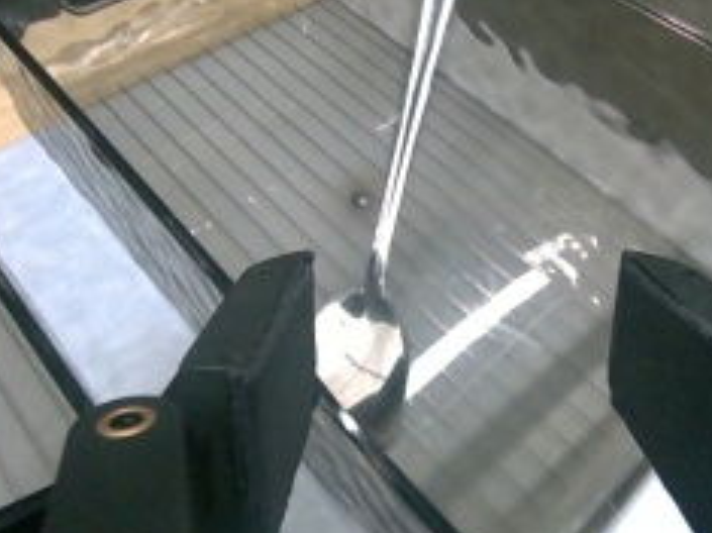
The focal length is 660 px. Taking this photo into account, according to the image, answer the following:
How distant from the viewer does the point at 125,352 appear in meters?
0.213

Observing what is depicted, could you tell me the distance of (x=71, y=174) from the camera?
251 mm

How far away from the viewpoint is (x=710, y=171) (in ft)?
0.667

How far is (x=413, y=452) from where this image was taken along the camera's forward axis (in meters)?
0.190

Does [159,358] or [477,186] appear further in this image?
[477,186]

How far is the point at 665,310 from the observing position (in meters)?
0.083

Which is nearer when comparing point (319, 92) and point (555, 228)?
point (555, 228)

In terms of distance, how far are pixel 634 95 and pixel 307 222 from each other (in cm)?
12.2

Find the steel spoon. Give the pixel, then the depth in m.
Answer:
(362, 352), 0.211 m

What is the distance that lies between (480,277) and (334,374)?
61 mm

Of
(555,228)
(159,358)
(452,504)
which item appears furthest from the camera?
(555,228)

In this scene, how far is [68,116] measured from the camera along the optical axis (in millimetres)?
169

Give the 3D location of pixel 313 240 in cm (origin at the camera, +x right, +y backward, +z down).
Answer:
(-1.4, -23.7, -0.9)

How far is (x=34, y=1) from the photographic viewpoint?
0.251 m

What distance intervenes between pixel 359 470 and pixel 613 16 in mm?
161

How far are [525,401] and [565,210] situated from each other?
0.079m

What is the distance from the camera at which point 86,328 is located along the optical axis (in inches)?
8.59

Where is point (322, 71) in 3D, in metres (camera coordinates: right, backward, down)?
(-0.014, -0.289, -0.085)
